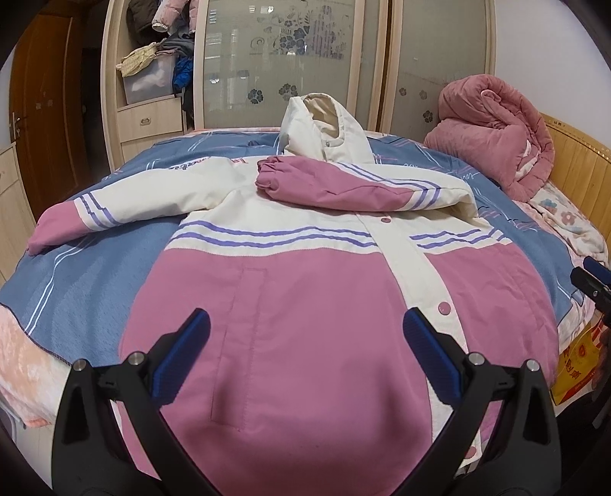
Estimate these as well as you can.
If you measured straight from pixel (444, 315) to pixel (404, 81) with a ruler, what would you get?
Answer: approximately 131.1 cm
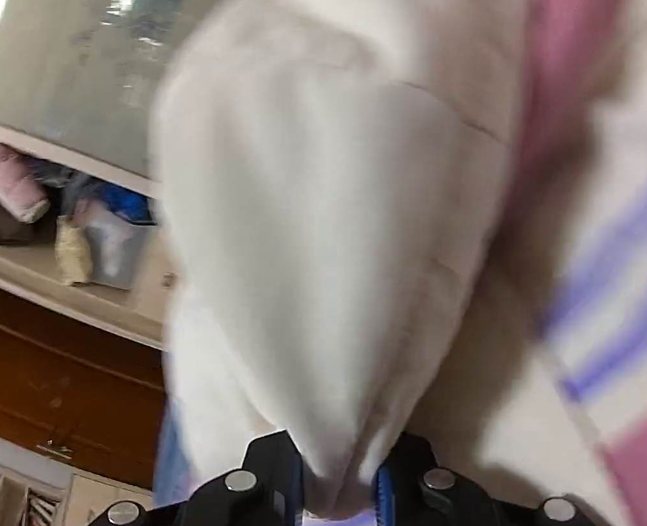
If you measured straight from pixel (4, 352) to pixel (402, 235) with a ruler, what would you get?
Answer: approximately 244.2 cm
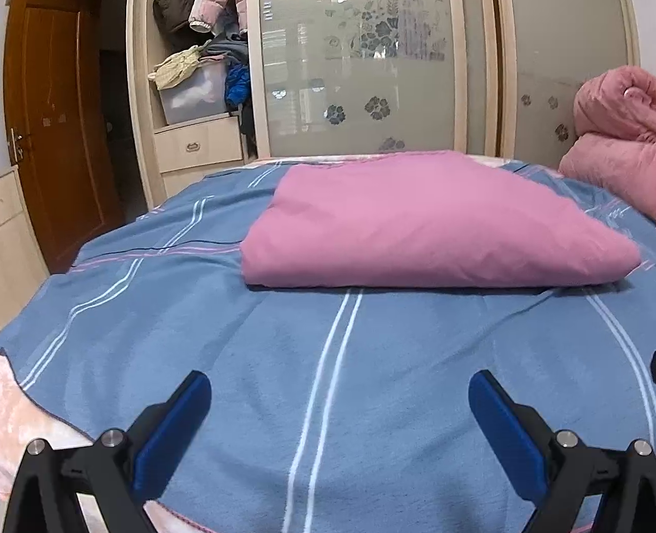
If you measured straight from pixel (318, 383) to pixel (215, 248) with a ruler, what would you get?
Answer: approximately 27.0 cm
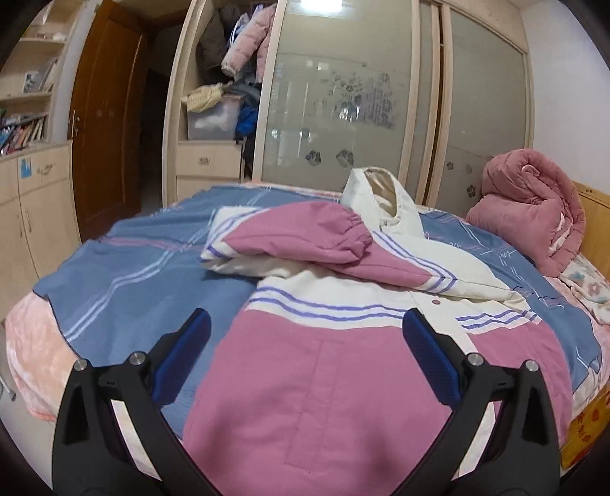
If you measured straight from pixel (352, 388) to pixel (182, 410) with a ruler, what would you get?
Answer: approximately 15.3 cm
